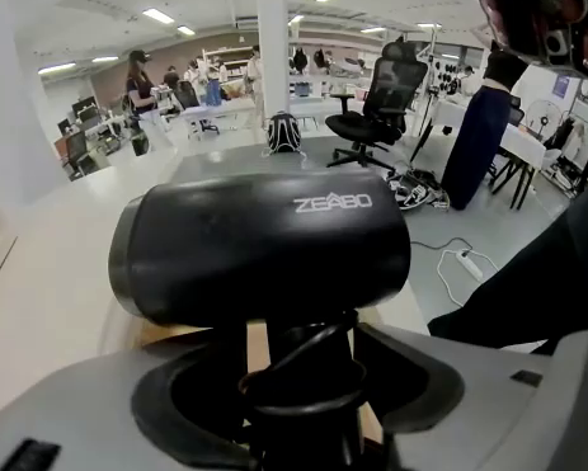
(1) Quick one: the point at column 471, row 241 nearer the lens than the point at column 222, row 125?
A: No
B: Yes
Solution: B
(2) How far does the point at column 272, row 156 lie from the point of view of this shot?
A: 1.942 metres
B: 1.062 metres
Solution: A
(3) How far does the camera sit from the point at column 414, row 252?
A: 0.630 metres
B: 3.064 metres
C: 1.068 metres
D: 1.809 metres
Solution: C
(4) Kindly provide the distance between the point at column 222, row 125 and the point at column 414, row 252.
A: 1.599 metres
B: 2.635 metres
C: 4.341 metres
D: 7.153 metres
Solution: C
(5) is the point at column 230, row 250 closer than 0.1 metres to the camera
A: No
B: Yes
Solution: B
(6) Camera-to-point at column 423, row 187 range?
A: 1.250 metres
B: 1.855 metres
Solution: A
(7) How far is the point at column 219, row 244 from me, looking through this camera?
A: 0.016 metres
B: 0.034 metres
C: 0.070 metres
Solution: C
